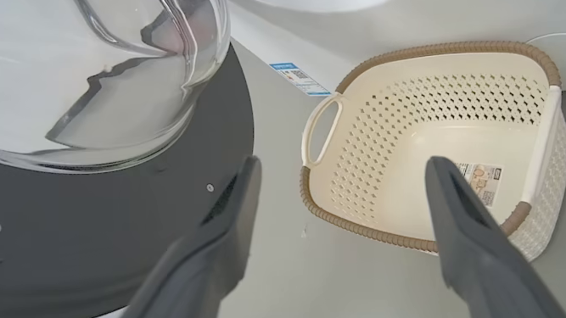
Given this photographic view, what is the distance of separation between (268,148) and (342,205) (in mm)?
364

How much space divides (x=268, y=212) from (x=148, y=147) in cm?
47.2

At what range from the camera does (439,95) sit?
1.798 feet

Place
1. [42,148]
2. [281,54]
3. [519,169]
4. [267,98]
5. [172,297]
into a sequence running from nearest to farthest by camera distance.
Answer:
[172,297], [42,148], [519,169], [281,54], [267,98]

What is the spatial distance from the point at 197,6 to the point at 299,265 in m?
0.455

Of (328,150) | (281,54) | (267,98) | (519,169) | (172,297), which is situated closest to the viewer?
(172,297)

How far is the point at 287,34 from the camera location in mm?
615

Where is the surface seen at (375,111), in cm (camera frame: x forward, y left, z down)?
(60.1, -13.6, -7.0)

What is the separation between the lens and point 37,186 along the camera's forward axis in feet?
0.920

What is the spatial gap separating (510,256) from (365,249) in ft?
1.809

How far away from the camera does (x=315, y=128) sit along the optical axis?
1.839 feet

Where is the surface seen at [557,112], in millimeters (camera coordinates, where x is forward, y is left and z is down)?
(338, -240, -40)

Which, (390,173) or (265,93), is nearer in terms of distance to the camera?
(390,173)

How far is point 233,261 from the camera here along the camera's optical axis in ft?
0.296

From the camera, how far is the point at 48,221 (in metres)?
0.279

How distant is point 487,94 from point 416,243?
23.1 cm

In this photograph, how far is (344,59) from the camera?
2.013ft

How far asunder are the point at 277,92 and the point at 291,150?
0.194 meters

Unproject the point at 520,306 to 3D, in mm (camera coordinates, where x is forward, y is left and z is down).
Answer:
(64, -38, 24)

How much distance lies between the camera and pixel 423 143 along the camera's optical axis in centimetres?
60.9

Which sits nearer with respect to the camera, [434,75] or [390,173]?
[434,75]

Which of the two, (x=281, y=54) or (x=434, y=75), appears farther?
(x=281, y=54)

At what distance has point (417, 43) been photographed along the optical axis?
0.495 m
